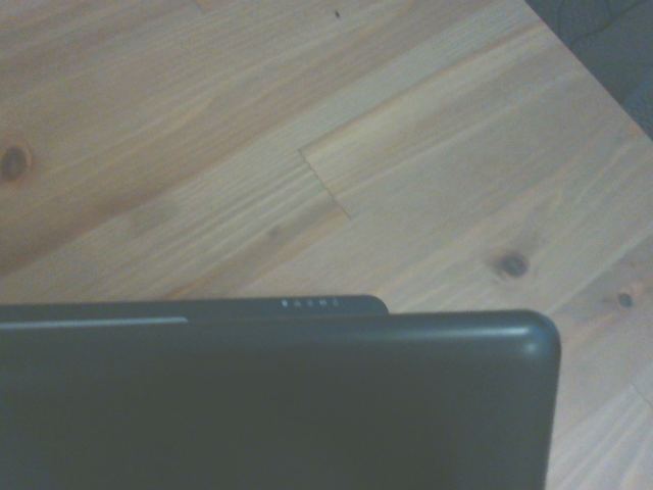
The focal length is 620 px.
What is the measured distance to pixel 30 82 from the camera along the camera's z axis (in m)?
0.30

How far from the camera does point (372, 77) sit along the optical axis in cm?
34.1

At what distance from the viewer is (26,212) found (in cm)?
27.9

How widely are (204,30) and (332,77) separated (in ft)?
0.24

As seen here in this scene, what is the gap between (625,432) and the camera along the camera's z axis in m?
0.29

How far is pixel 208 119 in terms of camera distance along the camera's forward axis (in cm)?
31.3

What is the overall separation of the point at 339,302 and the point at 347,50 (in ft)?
0.49

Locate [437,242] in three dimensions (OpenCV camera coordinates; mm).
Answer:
(57, -5, 308)

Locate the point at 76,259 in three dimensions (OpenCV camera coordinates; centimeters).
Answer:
(-10.9, 0.3, 27.5)

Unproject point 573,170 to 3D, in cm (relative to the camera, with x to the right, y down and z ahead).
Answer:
(13.6, -4.4, 33.9)

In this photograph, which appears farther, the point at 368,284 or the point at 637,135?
the point at 637,135

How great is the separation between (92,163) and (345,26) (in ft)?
0.52

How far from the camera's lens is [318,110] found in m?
0.33

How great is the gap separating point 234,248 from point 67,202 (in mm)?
78

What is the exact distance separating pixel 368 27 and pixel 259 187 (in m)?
0.12

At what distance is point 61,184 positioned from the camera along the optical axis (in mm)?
287

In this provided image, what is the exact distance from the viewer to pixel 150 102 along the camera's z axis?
31.1 centimetres

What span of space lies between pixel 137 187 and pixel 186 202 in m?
0.02

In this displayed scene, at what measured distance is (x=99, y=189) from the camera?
0.949ft
